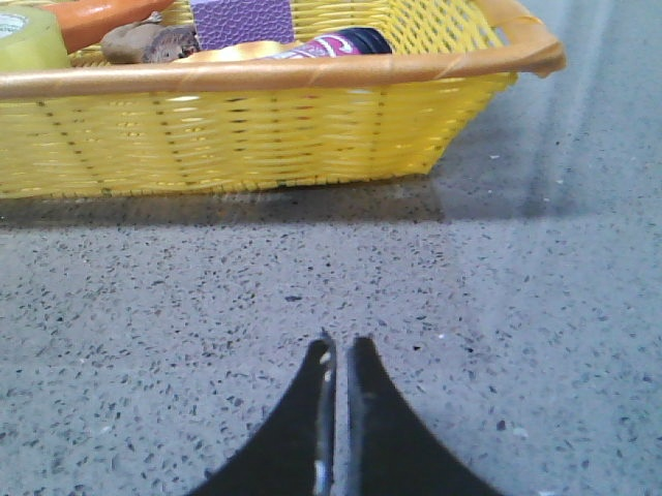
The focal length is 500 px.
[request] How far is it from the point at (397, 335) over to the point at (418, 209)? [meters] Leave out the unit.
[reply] 0.078
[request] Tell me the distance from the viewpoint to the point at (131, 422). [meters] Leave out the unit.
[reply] 0.156
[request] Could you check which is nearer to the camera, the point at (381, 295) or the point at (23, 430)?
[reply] point at (23, 430)
